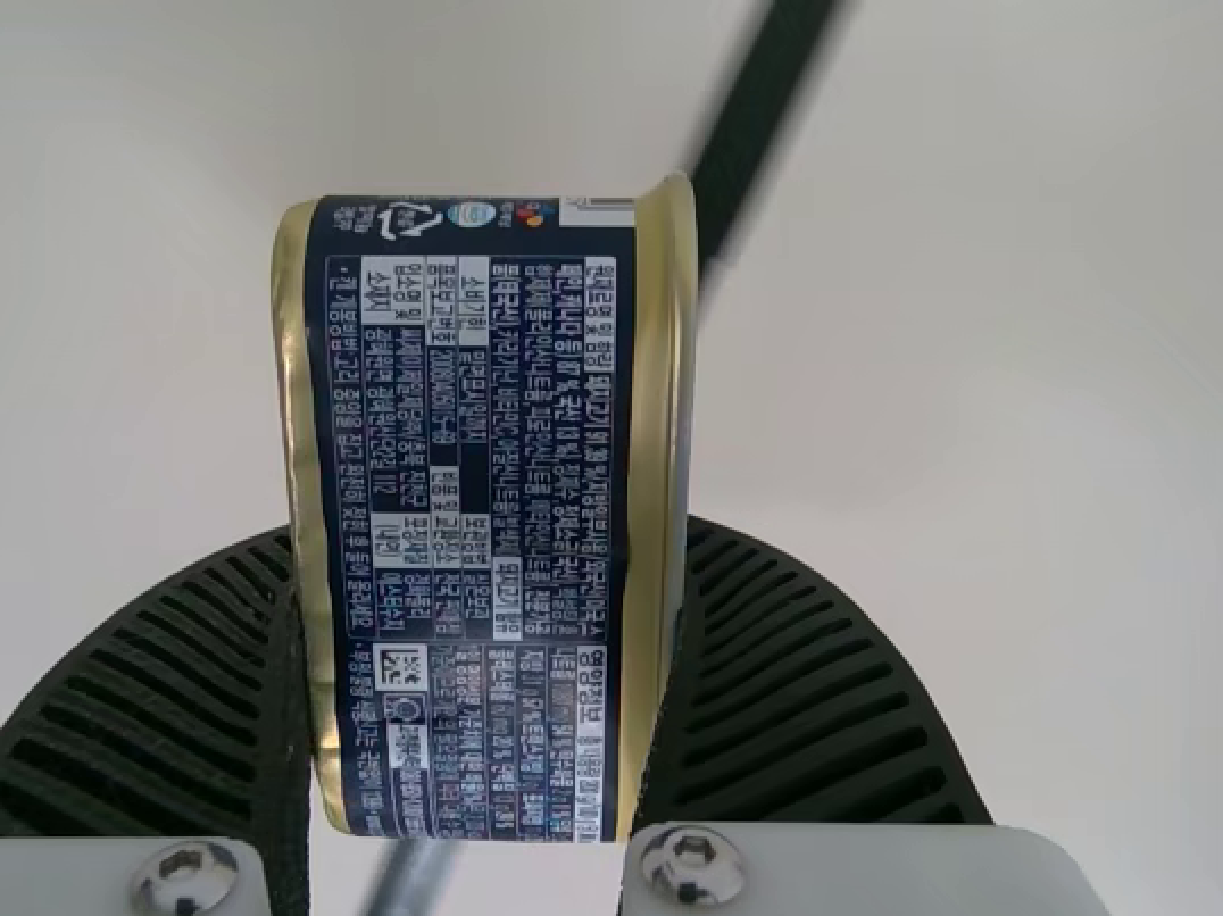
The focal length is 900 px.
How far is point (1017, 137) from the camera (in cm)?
23.0
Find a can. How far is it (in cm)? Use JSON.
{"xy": [485, 353], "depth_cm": 9.9}
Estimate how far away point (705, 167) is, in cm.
22.9
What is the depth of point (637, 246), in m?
0.097
